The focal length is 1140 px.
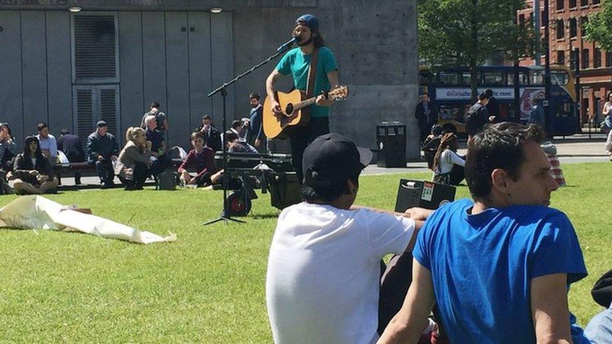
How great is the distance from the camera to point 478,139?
3549 mm

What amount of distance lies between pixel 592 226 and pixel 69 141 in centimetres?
1769

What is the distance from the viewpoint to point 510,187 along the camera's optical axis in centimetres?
351

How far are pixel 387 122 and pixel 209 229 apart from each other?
19773 millimetres

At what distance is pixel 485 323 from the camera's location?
11.7 feet

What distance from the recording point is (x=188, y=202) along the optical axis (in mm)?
17266

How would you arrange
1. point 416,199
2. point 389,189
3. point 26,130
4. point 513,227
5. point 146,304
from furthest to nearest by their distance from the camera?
point 26,130 → point 389,189 → point 146,304 → point 416,199 → point 513,227

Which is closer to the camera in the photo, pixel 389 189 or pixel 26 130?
pixel 389 189

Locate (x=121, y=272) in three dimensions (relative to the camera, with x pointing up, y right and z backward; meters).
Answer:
(-0.82, -1.51, -9.34)

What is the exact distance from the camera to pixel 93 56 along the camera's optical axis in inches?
1260

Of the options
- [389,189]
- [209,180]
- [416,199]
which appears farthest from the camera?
[209,180]

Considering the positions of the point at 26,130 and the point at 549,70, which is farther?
the point at 549,70

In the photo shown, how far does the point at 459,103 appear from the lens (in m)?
55.8

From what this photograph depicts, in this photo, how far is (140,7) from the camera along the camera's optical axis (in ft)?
104

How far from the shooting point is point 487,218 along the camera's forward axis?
3.52 m

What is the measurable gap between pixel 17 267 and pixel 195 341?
148 inches

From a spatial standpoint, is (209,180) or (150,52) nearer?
(209,180)

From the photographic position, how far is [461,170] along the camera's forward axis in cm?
1773

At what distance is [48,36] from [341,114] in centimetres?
894

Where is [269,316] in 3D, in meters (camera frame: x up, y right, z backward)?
(-0.59, -0.15, -4.64)

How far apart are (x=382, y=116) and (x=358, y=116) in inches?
29.6

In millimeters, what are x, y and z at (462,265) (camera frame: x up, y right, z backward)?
(-294, 492, -3572)

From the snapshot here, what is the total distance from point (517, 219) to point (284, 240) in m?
1.32
